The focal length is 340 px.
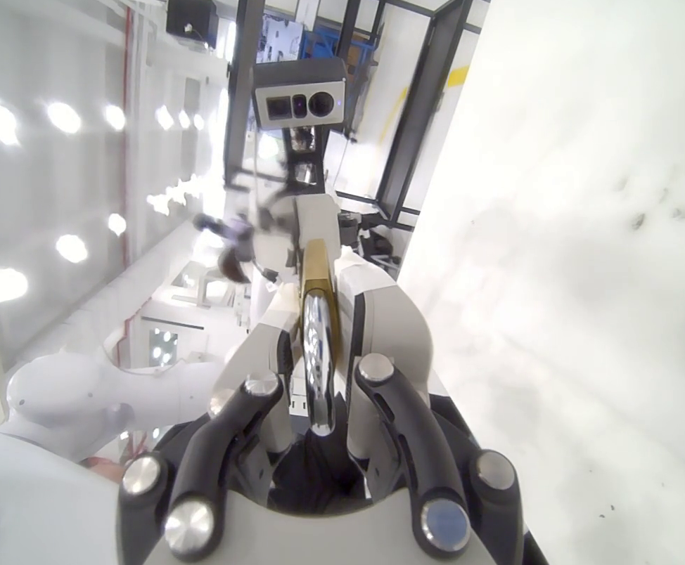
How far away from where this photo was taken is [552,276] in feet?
0.912

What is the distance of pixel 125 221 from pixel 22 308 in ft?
5.849

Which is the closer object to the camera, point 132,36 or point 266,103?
point 266,103

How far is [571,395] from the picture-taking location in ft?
0.780

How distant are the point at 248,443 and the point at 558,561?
265 millimetres

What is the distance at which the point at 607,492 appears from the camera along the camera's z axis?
0.643 ft

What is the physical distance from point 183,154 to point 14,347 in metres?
3.483

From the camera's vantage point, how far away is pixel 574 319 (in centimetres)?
24.8

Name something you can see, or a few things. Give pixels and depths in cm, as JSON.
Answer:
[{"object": "silver shackle", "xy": [317, 355], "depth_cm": 10.4}]

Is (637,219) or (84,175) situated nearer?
(637,219)

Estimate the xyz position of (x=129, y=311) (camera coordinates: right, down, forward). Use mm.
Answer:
(-2841, 390, 4361)

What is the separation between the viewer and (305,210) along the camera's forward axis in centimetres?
20.0

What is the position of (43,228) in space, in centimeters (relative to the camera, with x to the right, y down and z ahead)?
(-314.7, -57.2, 335.8)

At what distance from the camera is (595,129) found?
0.262m

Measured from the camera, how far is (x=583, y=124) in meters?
0.274

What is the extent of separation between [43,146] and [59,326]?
1.989 m

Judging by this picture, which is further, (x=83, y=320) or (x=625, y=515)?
(x=83, y=320)

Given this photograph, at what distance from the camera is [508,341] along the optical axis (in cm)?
31.4
